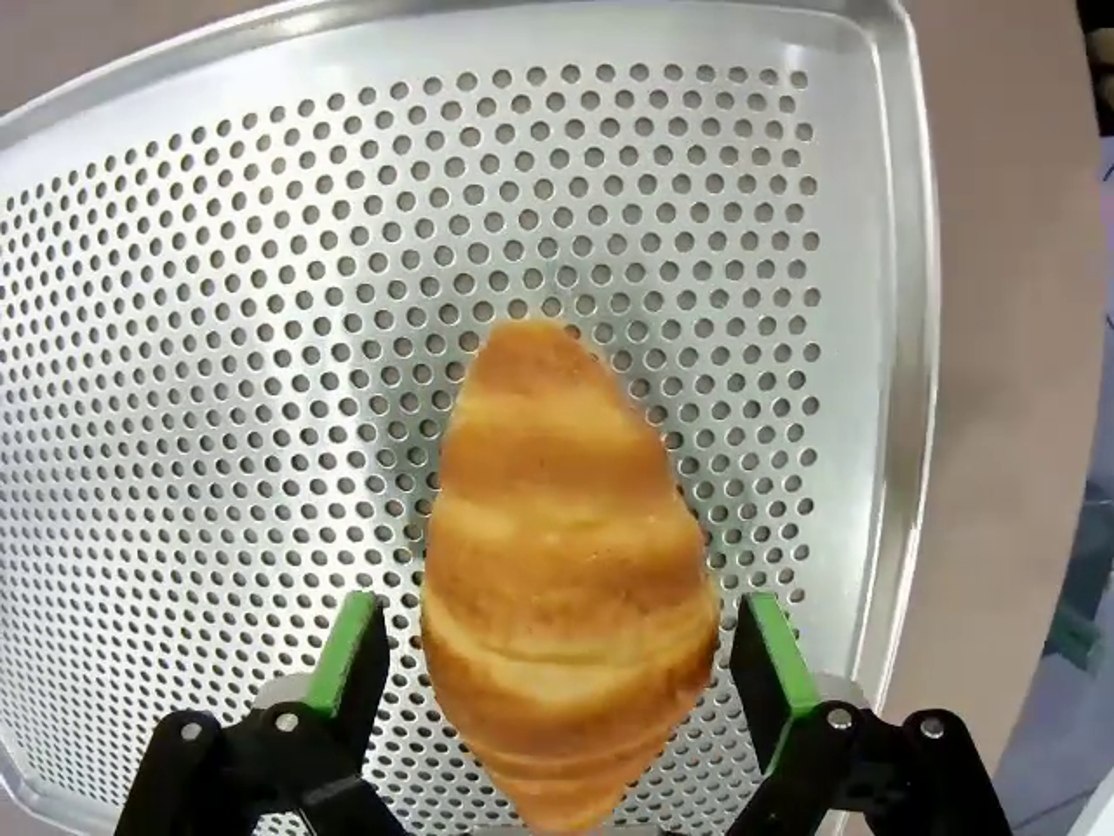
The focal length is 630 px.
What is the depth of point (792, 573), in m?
0.17
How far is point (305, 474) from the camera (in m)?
0.16
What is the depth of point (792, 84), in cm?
13.3
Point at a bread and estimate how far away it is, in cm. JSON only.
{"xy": [570, 608], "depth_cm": 11.7}
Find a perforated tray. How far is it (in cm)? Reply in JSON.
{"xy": [272, 225], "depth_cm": 14.1}
